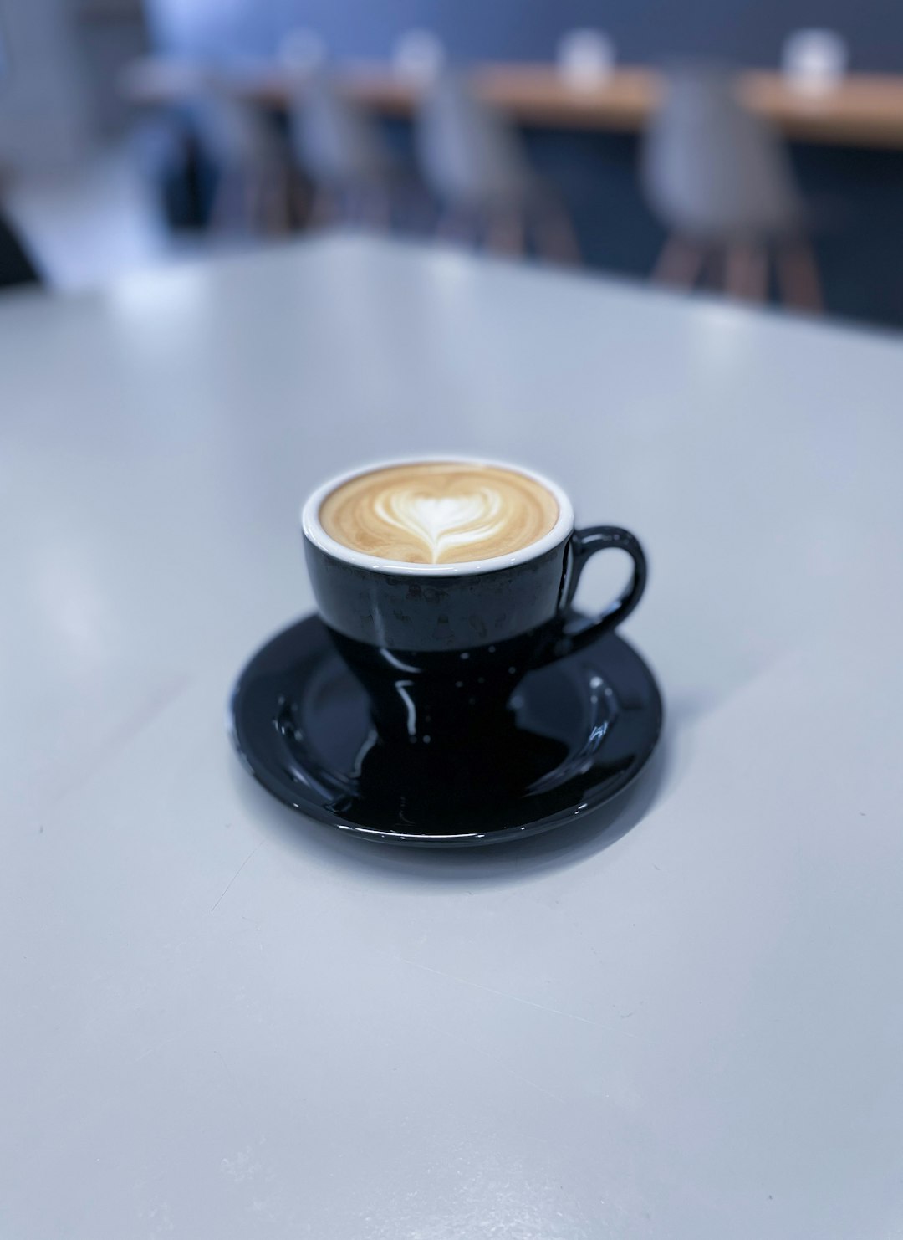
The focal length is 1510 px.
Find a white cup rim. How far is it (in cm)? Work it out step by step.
Position in the image: (435, 569)
Endpoints: (301, 522), (571, 520)
Size in pixels = √((571 − 301)² + (522 − 520)²) = 270 px
Actual size ≈ 9.2 cm
Distance from the camera = focal length × actual size ÷ size in pixels = 1510 × 9.2 ÷ 270 = 51.5 cm
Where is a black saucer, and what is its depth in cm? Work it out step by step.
Position in the image: (461, 784)
Endpoints: (234, 743), (654, 746)
Size in pixels = √((654 − 234)² + (746 − 743)²) = 420 px
Actual size ≈ 14.9 cm
Distance from the camera = focal length × actual size ÷ size in pixels = 1510 × 14.9 ÷ 420 = 53.6 cm
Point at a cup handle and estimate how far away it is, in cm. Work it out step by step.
Position in the image: (616, 609)
Endpoints: (571, 653), (619, 527)
Size in pixels = √((619 − 571)² + (653 − 527)²) = 135 px
Actual size ≈ 4.9 cm
Distance from the camera = focal length × actual size ÷ size in pixels = 1510 × 4.9 ÷ 135 = 54.8 cm
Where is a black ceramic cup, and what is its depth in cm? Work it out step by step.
Position in the image: (457, 619)
Endpoints: (334, 638), (643, 586)
Size in pixels = √((643 − 334)² + (638 − 586)²) = 313 px
Actual size ≈ 10.8 cm
Distance from the camera = focal length × actual size ÷ size in pixels = 1510 × 10.8 ÷ 313 = 52.1 cm
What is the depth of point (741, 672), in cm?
60.4
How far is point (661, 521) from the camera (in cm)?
73.9
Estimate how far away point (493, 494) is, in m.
0.57
